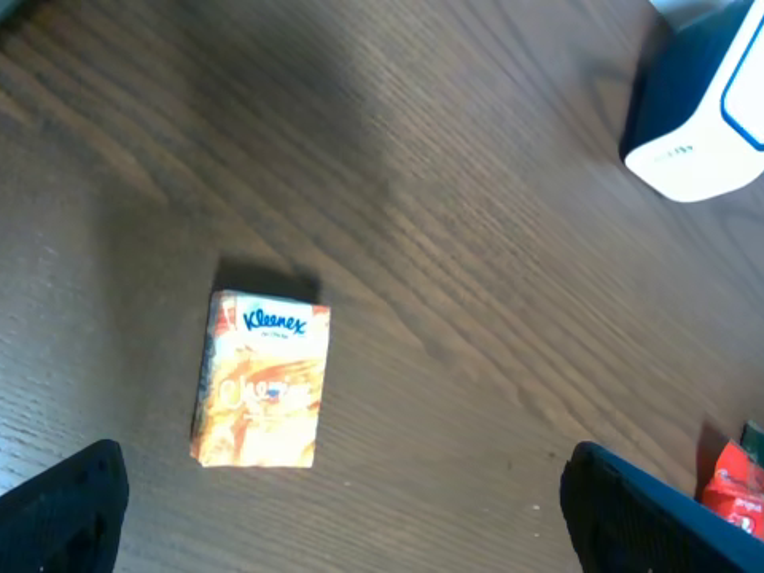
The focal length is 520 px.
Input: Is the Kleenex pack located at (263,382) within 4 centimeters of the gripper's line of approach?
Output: no
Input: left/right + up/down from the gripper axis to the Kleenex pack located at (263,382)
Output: 3.2 centimeters to the left, then 6.4 centimeters down
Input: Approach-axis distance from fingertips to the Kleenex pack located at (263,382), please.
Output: 11.3 centimeters
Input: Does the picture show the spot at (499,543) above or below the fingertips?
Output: below
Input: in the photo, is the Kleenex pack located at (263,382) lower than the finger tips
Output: no
